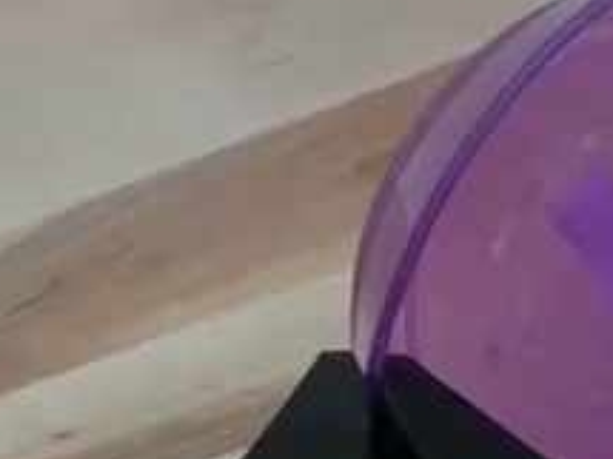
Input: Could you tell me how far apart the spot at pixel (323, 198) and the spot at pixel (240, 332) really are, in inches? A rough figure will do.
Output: 2 in
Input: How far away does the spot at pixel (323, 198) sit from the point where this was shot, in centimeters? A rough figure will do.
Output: 24 cm
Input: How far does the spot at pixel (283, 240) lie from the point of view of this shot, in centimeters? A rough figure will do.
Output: 24 cm
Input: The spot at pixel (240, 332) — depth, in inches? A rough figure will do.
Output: 10 in
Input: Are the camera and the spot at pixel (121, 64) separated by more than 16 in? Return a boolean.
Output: False
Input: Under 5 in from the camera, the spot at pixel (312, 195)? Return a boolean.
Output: False
